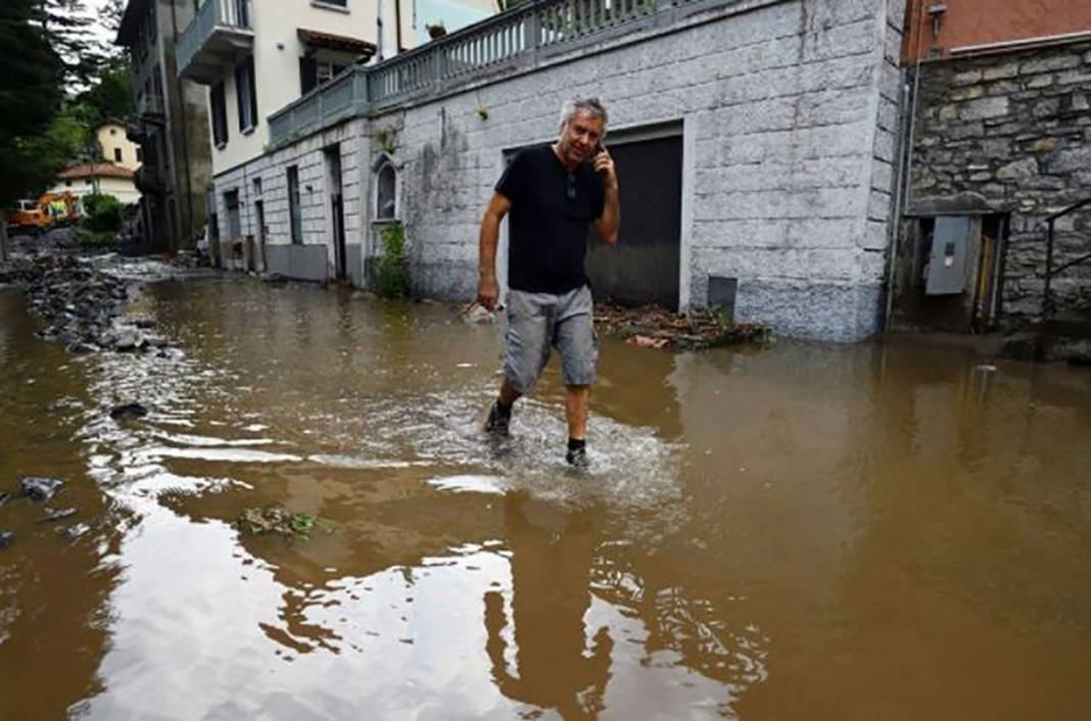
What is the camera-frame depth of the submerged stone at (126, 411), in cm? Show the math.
Edges: (108, 414), (147, 407)
Actual span parallel to the image plane ≈ 24.3 cm
Apparent span = √((147 - 108)² + (414 - 407)²) = 40 px
Focal length ≈ 690 px
Depth = focal length · actual span / apparent span = 690 · 24.3 / 40 = 419.2 cm
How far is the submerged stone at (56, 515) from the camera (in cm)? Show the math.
Edges: (39, 519), (76, 512)
Actual span parallel to the image plane ≈ 14.8 cm
Apparent span = √((76 - 39)² + (519 - 512)²) = 38 px
Depth = focal length · actual span / apparent span = 690 · 14.8 / 38 = 268.7 cm
